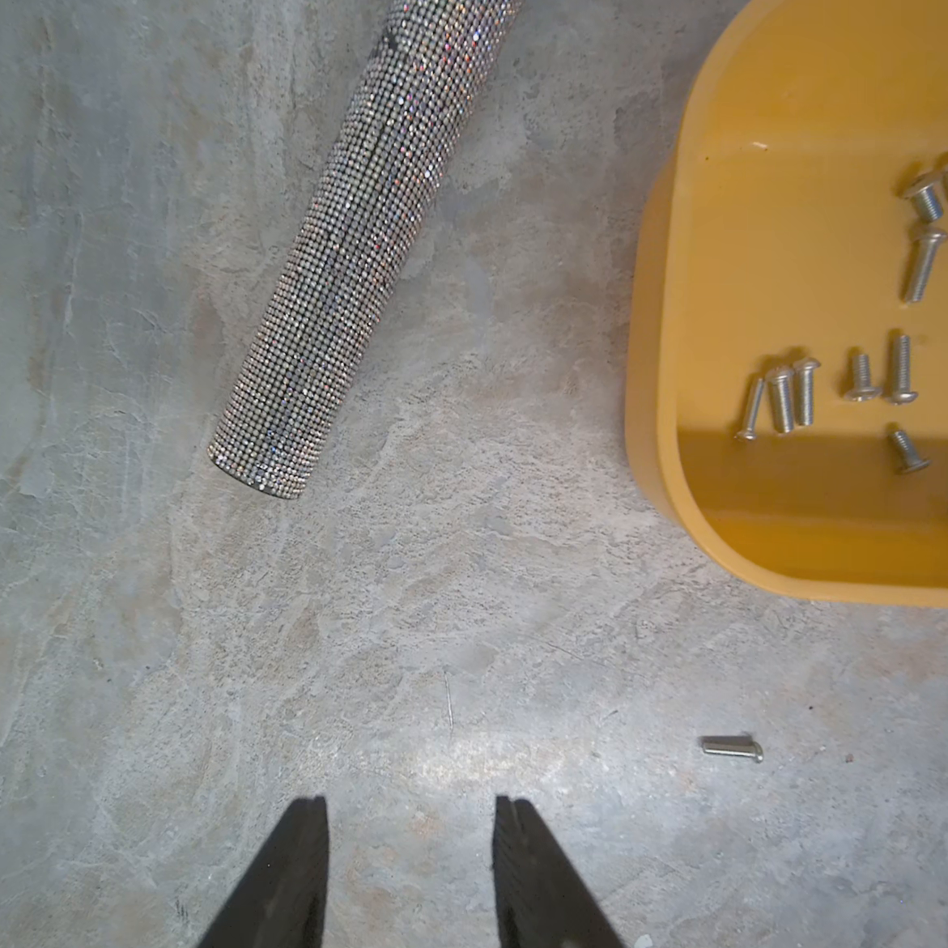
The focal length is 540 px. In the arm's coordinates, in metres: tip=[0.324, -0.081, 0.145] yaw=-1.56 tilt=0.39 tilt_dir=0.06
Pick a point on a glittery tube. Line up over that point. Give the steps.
Glittery tube: at (427, 72)
Where the gripper would land: (425, 604)
Offset right in the picture ≈ 0.003 m
Offset up in the picture ≈ 0.172 m
Picture right, in the arm's axes = (cos(yaw), sin(yaw)) = (cos(-1.56), sin(-1.56)) = (0.011, -1.000)
Picture up, in the arm's axes = (-sin(yaw), cos(yaw)) = (1.000, 0.011)
Move = offset right × picture right + offset up × picture up = 0.003 × (0.011, -1.000) + 0.172 × (1.000, 0.011) = (0.172, -0.001) m
New position = tip + move = (0.324, -0.081) + (0.172, -0.001) = (0.496, -0.082) m
Distance to move = √(0.172² + (-0.001)²) = 0.172 m
Lined up already (within 0.02 m)? 0.172 ≥ 0.02, so no
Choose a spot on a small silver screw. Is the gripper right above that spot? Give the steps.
Small silver screw: at (912, 460)
Where the gripper would land: (425, 604)
Offset right in the picture ≈ 0.188 m
Offset up in the picture ≈ 0.056 m
Picture right, in the arm's axes = (cos(yaw), sin(yaw)) = (cos(-1.56), sin(-1.56)) = (0.011, -1.000)
Picture up, in the arm's axes = (-sin(yaw), cos(yaw)) = (1.000, 0.011)
Move = offset right × picture right + offset up × picture up = 0.188 × (0.011, -1.000) + 0.056 × (1.000, 0.011) = (0.058, -0.187) m
New position = tip + move = (0.324, -0.081) + (0.058, -0.187) = (0.382, -0.268) m
Distance to move = √(0.058² + (-0.187)²) = 0.196 m
Lined up (within 0.02 m)? 0.196 ≥ 0.02, so no
